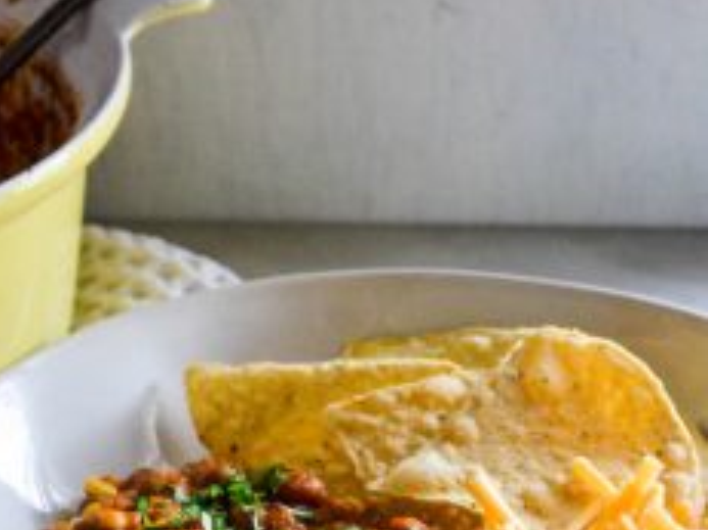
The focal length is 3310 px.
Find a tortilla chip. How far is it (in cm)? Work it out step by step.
Pixel: (289, 408)
Endpoints: (194, 424), (458, 372)
Apparent span = √((458 - 194)² + (424 - 372)²) = 269 px
True span ≈ 6.4 cm
Depth = focal length · true span / apparent span = 3310 · 6.4 / 269 = 78.8 cm
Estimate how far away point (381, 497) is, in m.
0.76
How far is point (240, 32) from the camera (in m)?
0.95
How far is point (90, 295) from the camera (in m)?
0.90
